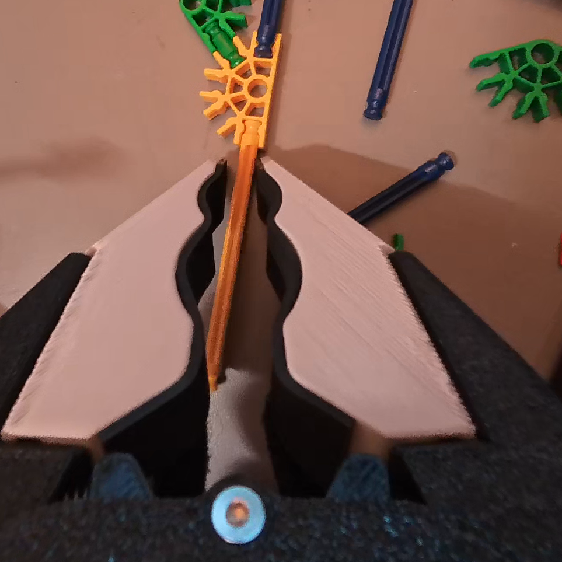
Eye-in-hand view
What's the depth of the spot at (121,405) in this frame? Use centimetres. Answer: 6.8 centimetres
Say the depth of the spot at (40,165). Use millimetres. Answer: 155 millimetres
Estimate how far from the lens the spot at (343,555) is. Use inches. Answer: 2.1 inches
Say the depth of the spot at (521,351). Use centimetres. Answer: 15.1 centimetres
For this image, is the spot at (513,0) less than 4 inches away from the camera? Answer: no
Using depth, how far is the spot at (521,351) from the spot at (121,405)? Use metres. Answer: 0.125 metres
